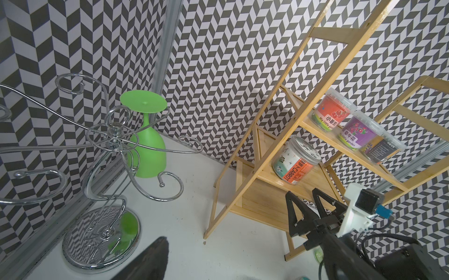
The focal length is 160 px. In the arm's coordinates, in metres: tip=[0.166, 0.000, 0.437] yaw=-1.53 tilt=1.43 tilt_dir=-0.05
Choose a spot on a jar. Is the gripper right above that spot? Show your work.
Jar: pixel (298, 158)
Going straight down, the gripper lands: below the picture
Gap right in the picture: about 0.179 m
Gap up in the picture: about 0.226 m
Picture right, in the arm's axes = (cos(yaw), sin(yaw)) = (cos(-1.53), sin(-1.53)) = (0.041, -0.999)
Picture up, in the arm's axes = (-sin(yaw), cos(yaw)) = (0.999, 0.041)
Move = gap right * picture right + gap up * picture up = 0.179 * (0.041, -0.999) + 0.226 * (0.999, 0.041) = (0.233, -0.170) m
Target = tip + move = (0.166, 0.000) + (0.233, -0.170) = (0.399, -0.170) m
Length of the move = sqrt(0.233^2 + (-0.170)^2) = 0.288 m
Lined up (within 0.02 m)? 0.288 >= 0.02, so no
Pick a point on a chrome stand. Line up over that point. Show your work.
Chrome stand: pixel (100, 241)
Going straight down, the gripper lands: below the picture
Gap right in the picture: about -0.139 m
Gap up in the picture: about 0.131 m
Picture right, in the arm's axes = (cos(yaw), sin(yaw)) = (cos(-1.53), sin(-1.53)) = (0.041, -0.999)
Picture up, in the arm's axes = (-sin(yaw), cos(yaw)) = (0.999, 0.041)
Move = gap right * picture right + gap up * picture up = -0.139 * (0.041, -0.999) + 0.131 * (0.999, 0.041) = (0.125, 0.144) m
Target = tip + move = (0.166, 0.000) + (0.125, 0.144) = (0.291, 0.144) m
Length of the move = sqrt(0.125^2 + 0.144^2) = 0.191 m
Lined up before moving (within 0.02 m)? 0.191 >= 0.02, so no
